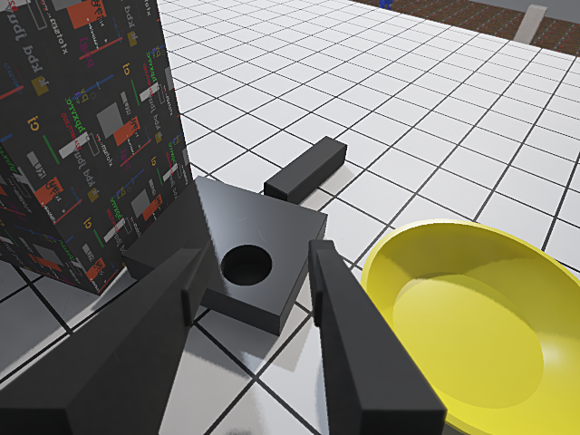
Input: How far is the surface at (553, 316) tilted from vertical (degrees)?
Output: Approx. 47 deg
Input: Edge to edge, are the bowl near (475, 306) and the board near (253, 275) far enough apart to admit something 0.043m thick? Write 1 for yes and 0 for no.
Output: 0
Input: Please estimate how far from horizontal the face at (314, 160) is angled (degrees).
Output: Approx. 0 deg
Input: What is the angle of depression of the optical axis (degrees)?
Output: Approx. 45 deg
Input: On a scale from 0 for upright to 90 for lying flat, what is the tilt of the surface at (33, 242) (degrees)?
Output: Approx. 0 deg
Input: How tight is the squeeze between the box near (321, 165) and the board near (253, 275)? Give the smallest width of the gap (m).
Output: Approx. 0.006m
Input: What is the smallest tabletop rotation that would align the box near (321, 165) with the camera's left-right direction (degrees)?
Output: Approx. 53 deg
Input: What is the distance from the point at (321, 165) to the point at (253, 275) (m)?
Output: Approx. 0.090m
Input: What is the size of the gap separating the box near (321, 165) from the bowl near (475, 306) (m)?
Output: Approx. 0.065m
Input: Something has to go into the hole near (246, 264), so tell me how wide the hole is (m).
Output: Approx. 0.026m
